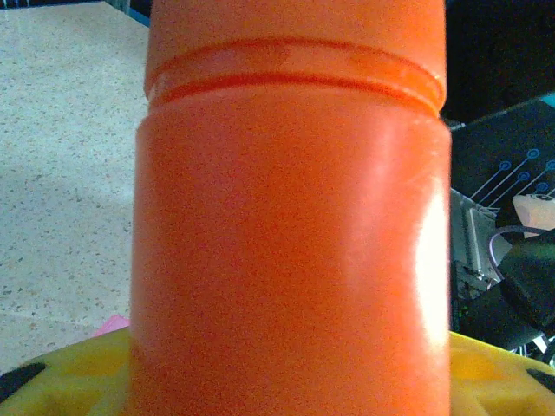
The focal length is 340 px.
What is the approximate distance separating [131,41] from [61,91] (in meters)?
0.208

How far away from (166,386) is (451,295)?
17.64 inches

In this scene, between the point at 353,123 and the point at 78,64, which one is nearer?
the point at 353,123

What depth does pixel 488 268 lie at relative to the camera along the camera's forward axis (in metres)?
0.502

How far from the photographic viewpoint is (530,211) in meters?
0.514

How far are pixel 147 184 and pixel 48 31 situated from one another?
591mm

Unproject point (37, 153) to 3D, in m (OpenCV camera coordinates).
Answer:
(-0.238, -0.053, 0.332)

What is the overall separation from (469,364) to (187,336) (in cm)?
5.4

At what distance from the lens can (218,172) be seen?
4.8cm

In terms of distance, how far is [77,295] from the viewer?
0.256 metres

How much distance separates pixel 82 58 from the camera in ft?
1.558

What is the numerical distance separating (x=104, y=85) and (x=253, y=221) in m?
0.495

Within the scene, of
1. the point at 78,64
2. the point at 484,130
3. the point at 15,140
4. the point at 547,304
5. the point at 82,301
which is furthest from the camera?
the point at 484,130

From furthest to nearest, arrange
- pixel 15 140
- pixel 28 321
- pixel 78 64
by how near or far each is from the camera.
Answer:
pixel 78 64 > pixel 15 140 > pixel 28 321

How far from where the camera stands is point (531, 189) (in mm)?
589

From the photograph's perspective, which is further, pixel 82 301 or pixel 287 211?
pixel 82 301

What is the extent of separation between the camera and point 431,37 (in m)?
0.053

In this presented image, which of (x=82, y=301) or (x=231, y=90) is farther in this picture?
(x=82, y=301)

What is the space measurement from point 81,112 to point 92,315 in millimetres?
261

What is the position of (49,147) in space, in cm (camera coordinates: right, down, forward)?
(-23.4, -6.1, 34.3)

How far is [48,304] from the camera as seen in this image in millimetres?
244

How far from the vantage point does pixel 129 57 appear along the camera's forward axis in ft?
1.728

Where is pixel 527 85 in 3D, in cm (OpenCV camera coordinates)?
(7.6, -3.7, 10.1)
